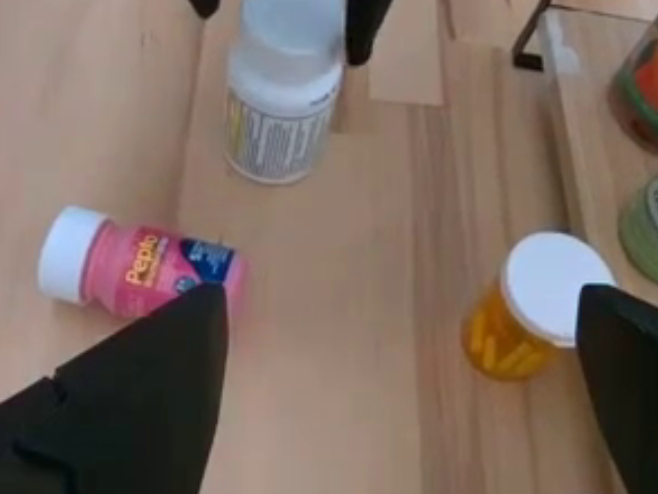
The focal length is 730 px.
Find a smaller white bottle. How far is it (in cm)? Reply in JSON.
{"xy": [286, 57], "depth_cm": 28.5}
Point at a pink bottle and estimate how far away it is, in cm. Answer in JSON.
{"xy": [120, 268], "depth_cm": 28.2}
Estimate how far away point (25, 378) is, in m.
0.29
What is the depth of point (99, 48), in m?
0.38
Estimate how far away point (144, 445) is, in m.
0.07
